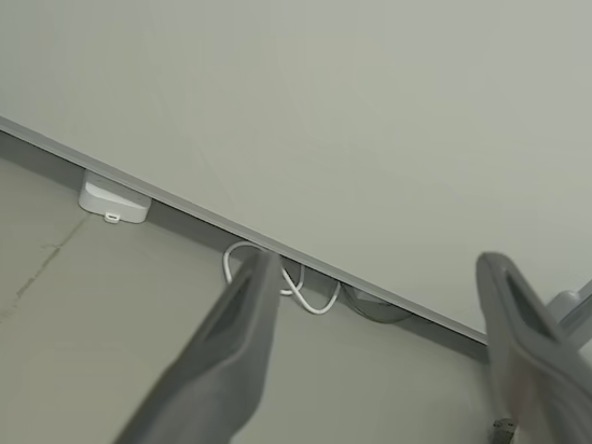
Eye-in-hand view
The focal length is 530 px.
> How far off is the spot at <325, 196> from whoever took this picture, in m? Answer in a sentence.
The depth of the spot at <325, 196> is 0.776 m.
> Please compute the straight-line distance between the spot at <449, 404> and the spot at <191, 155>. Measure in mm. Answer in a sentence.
As the crow flies, the spot at <449, 404> to the spot at <191, 155> is 568 mm.
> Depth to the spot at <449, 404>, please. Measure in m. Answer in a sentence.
The z-distance from the camera to the spot at <449, 404> is 0.847 m.
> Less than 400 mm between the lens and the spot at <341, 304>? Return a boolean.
false
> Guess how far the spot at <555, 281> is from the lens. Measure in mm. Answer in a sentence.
The spot at <555, 281> sits 815 mm from the camera.
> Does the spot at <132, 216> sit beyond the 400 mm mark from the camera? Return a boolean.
true
